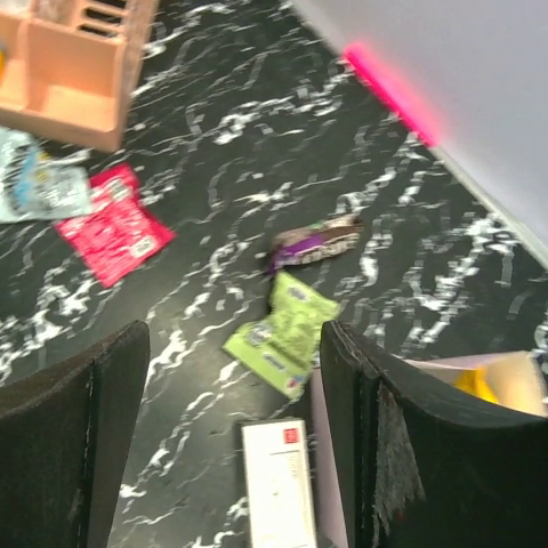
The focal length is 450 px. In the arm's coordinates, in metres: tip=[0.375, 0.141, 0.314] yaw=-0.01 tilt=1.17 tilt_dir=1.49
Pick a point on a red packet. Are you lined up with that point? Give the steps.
Red packet: pixel (120, 234)
Going straight down, the gripper lands at: (189, 380)
Error right in the image ≈ -0.072 m
Error up in the image ≈ 0.137 m
Image right, in the arm's axes = (cos(yaw), sin(yaw)) = (cos(-0.01), sin(-0.01)) = (1.000, -0.010)
Image up, in the arm's axes = (-sin(yaw), cos(yaw)) = (0.010, 1.000)
Move = error right × image right + error up × image up = -0.072 × (1.000, -0.010) + 0.137 × (0.010, 1.000) = (-0.071, 0.138) m
Target = tip + move = (0.375, 0.141) + (-0.071, 0.138) = (0.304, 0.279) m
Length of the move = √((-0.071)² + 0.138²) = 0.155 m
Lined up (within 0.02 m)? 0.155 ≥ 0.02, so no
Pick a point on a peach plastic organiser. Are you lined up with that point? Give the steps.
Peach plastic organiser: pixel (65, 88)
Going straight down, the gripper lands at: (189, 380)
Error right in the image ≈ -0.141 m
Error up in the image ≈ 0.297 m
Image right, in the arm's axes = (cos(yaw), sin(yaw)) = (cos(-0.01), sin(-0.01)) = (1.000, -0.010)
Image up, in the arm's axes = (-sin(yaw), cos(yaw)) = (0.010, 1.000)
Move = error right × image right + error up × image up = -0.141 × (1.000, -0.010) + 0.297 × (0.010, 1.000) = (-0.138, 0.298) m
Target = tip + move = (0.375, 0.141) + (-0.138, 0.298) = (0.237, 0.439) m
Length of the move = √((-0.138)² + 0.298²) = 0.328 m
Lined up (within 0.02 m)? 0.328 ≥ 0.02, so no
